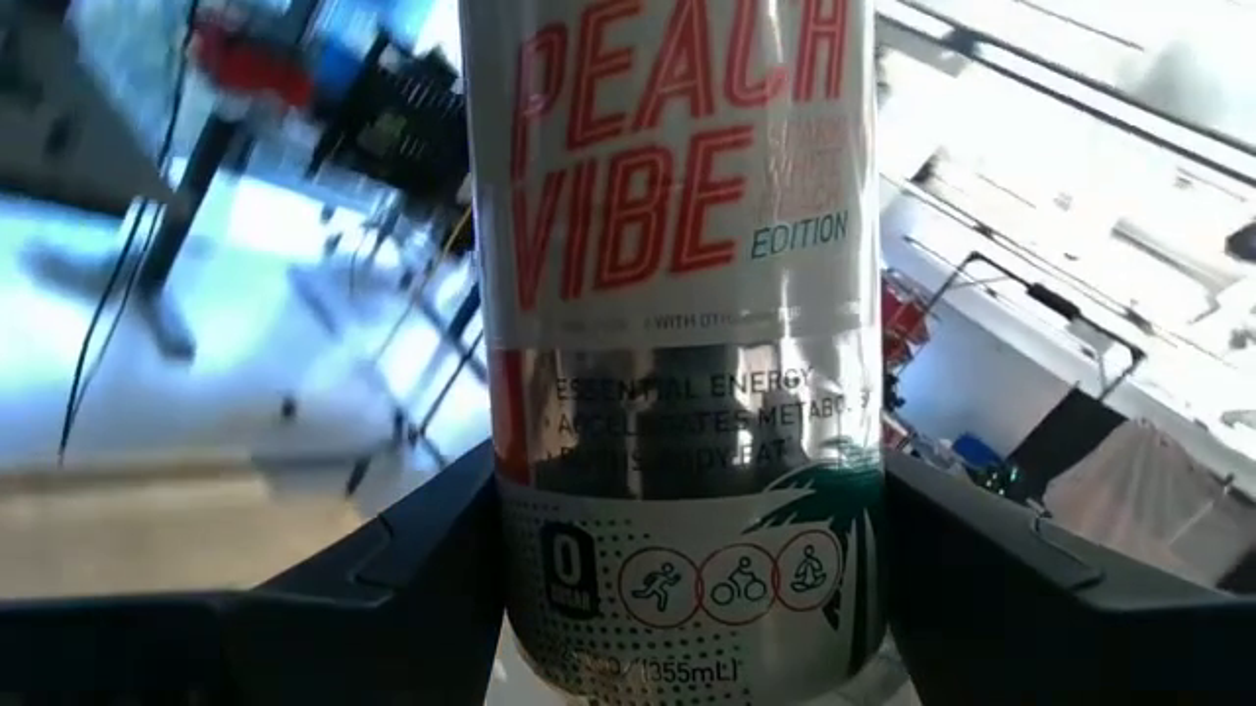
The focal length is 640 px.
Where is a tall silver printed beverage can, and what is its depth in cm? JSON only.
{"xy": [674, 110], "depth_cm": 7.0}
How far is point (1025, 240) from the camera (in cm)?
399.7
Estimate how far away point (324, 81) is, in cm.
235.5
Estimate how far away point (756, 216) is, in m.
0.071
